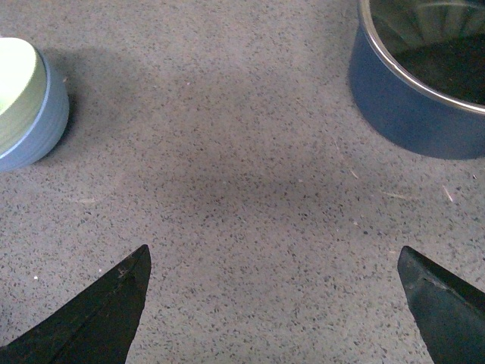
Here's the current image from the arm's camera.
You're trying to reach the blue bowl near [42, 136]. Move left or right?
left

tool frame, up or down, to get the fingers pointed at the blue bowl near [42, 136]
down

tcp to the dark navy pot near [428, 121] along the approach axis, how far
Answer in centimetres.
about 11.7 centimetres

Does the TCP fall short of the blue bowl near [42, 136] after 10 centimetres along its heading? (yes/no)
yes

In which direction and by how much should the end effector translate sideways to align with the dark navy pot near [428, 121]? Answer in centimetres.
right: 11.4 centimetres

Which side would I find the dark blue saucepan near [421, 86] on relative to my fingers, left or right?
right

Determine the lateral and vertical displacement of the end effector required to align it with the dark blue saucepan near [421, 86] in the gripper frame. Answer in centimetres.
right: 9.5 centimetres / up: 3.3 centimetres

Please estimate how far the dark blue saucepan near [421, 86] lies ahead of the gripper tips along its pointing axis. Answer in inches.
about 4.1 inches

